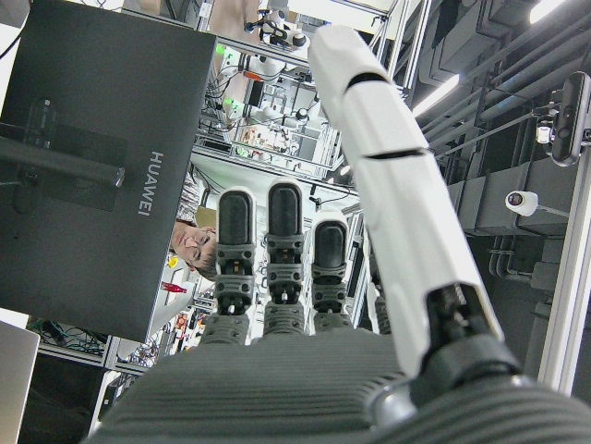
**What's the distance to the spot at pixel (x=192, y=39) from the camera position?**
69.5 centimetres

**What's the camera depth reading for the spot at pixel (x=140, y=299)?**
69.5 centimetres

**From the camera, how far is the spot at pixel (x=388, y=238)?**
8.7 centimetres

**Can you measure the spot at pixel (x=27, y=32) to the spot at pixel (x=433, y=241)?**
83.1 centimetres

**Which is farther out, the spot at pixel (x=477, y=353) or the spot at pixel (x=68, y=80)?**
The spot at pixel (x=68, y=80)

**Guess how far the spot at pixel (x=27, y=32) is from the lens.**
69.3 centimetres

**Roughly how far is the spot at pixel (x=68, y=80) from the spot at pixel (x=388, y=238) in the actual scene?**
75.8 centimetres

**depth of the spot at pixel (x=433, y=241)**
8.1 centimetres

